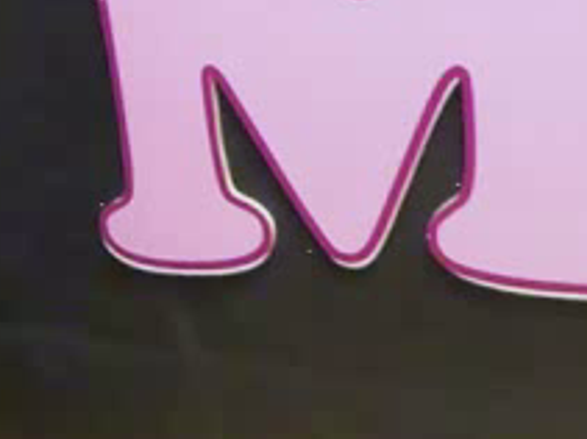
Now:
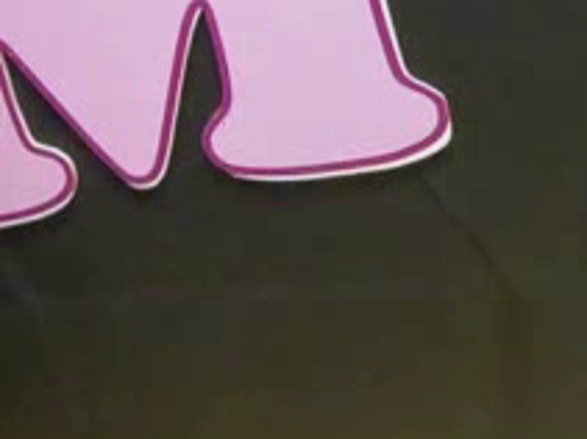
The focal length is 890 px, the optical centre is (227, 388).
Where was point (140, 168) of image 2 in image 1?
[350, 243]
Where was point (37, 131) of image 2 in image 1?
[240, 179]
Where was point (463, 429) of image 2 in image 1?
out of view
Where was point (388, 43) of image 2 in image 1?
out of view
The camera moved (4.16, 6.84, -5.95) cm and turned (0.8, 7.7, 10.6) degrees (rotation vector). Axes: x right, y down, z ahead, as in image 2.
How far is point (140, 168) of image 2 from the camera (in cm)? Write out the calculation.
Match in image 1: (350, 243)
Lens distortion: too large to triangulate
Estimated depth ≈ 56.8 cm
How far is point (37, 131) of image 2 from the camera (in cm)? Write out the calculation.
Match in image 1: (240, 179)
Lens distortion: too large to triangulate
Estimated depth ≈ 56.8 cm
